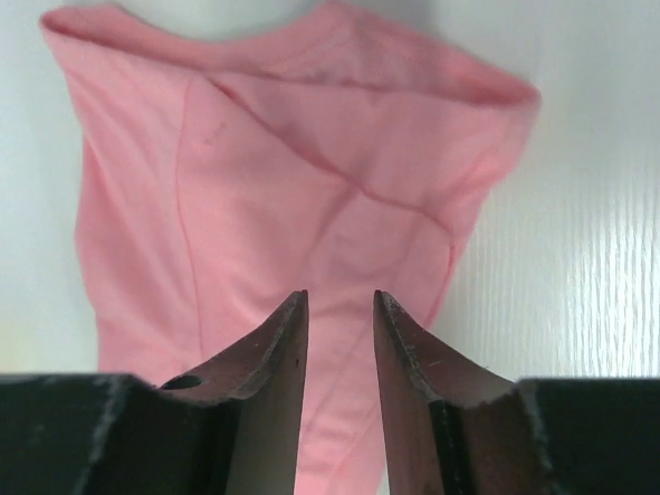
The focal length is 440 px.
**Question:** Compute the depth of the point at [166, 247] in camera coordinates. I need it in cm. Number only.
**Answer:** 26.4

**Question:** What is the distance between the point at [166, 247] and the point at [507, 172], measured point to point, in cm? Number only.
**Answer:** 19.3

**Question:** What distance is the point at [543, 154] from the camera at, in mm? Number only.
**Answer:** 194

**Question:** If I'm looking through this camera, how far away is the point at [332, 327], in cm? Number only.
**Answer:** 23.7

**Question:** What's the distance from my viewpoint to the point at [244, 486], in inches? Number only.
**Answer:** 2.7

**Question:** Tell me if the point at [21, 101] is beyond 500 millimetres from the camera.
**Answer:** No.

